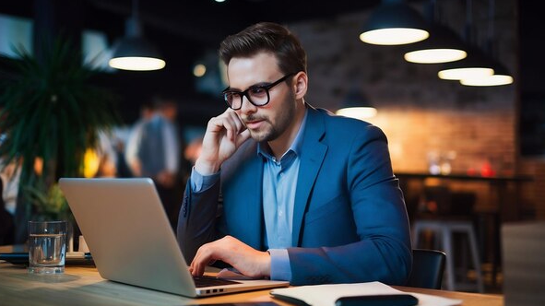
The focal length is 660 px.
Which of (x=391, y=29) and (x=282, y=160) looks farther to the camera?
(x=391, y=29)

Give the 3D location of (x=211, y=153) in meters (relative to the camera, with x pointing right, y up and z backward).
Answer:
(-0.19, 0.00, -2.08)

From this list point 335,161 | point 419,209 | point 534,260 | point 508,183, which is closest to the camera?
point 534,260

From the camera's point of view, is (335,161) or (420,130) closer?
(335,161)

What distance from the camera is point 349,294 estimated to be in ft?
4.28

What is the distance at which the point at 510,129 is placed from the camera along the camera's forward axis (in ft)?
30.2

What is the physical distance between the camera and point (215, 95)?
11.4m

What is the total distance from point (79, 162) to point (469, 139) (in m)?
6.28

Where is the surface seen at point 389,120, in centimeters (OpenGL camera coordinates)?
(183, 51, -1031)

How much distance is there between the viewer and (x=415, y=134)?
10022mm

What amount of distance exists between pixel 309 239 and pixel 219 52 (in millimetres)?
652

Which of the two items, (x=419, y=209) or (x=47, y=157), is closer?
(x=47, y=157)

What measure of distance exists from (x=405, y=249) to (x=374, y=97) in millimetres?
8962

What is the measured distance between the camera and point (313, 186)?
192 cm

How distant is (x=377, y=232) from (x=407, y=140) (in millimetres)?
8607

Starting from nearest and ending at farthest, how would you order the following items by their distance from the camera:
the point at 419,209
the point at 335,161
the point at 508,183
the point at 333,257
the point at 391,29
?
the point at 333,257 → the point at 335,161 → the point at 391,29 → the point at 419,209 → the point at 508,183

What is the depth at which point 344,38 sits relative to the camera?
10.9m

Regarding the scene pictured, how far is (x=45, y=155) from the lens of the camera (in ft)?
15.6

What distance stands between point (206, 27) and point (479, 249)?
15.5 feet

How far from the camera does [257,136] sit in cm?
197

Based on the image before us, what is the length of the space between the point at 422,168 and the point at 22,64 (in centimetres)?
654

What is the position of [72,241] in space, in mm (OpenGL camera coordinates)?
(-665, -293, -2187)

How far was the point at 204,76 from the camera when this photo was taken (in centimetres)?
1129
